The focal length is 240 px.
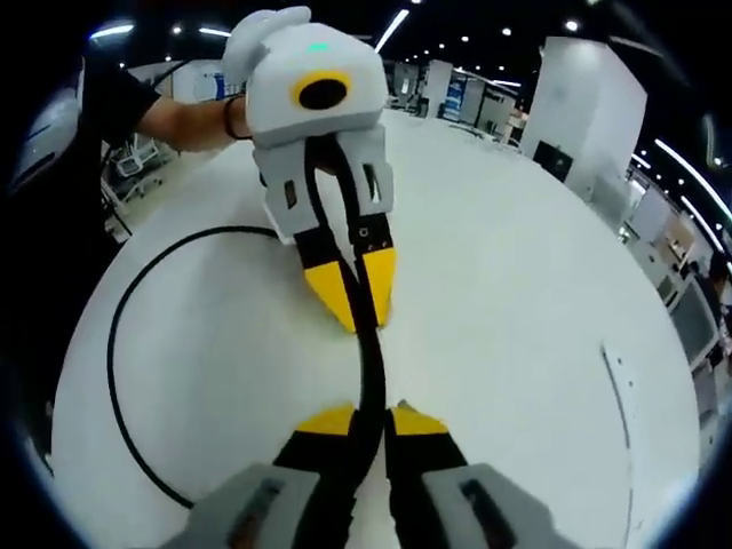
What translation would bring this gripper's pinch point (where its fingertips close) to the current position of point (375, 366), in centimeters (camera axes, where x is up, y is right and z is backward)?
(1.1, -0.8, -0.9)

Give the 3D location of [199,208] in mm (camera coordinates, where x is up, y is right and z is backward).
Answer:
(106, -218, -240)

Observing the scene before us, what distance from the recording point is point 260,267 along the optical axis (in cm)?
18.3

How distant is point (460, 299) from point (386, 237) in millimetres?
85

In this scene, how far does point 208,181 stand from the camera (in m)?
0.297

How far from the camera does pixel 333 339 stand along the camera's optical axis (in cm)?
14.9

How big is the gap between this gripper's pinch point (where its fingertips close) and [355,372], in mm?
23

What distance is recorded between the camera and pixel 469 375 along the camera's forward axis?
0.140 meters

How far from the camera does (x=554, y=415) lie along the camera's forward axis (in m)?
0.119

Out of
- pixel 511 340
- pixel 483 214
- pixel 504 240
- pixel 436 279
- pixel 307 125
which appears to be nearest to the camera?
pixel 307 125

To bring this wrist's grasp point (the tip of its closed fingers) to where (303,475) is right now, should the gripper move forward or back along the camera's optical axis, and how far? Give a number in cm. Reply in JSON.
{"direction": "back", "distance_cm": 7.4}

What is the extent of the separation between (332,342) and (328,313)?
2.2cm

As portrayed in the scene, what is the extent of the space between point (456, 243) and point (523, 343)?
122 mm

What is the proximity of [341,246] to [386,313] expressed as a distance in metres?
0.086

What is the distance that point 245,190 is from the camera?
27.2 centimetres

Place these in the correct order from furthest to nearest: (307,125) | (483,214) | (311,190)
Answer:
(483,214) > (311,190) > (307,125)

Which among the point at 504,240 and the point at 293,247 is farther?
the point at 504,240

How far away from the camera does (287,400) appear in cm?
11.9

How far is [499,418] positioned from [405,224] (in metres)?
0.199

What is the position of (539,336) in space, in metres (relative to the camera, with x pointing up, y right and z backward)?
(-0.038, 0.144, -0.165)

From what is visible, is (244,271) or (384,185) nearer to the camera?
(384,185)

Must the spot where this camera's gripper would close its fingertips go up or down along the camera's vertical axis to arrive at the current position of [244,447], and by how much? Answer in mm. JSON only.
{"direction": "down", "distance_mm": 29}

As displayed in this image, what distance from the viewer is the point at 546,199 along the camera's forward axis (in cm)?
41.8

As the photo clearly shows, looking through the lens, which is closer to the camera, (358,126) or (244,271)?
(358,126)

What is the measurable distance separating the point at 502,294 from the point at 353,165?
0.163 metres

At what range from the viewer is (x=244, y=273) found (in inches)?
6.94

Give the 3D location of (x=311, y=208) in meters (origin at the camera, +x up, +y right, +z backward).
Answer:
(0.046, -0.032, -0.126)
